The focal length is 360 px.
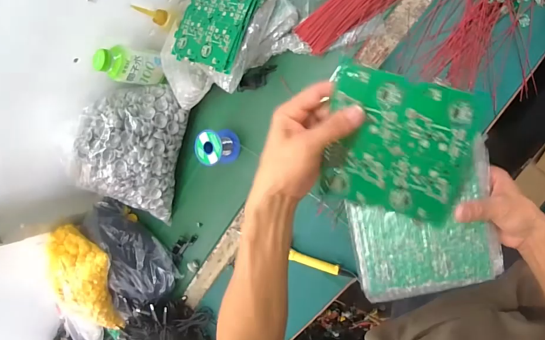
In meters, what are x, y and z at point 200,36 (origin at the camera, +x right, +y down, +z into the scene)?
(-0.133, -0.223, 0.584)

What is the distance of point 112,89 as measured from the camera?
26.81 inches

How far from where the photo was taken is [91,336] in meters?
0.895

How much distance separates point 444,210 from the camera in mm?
341

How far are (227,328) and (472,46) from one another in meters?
0.530

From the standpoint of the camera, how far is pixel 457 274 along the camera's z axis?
13.57 inches

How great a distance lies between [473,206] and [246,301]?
0.824 feet

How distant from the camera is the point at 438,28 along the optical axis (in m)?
0.496

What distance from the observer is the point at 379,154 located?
339 mm

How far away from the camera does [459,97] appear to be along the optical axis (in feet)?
0.932

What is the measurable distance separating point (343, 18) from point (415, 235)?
1.243 ft

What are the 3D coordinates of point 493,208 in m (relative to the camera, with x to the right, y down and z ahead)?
(0.215, 0.044, 0.307)

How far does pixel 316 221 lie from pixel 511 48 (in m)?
0.447

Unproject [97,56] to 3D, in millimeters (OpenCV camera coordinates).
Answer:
(-334, -191, 584)

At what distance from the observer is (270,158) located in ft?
1.094

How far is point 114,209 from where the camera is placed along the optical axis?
840 mm
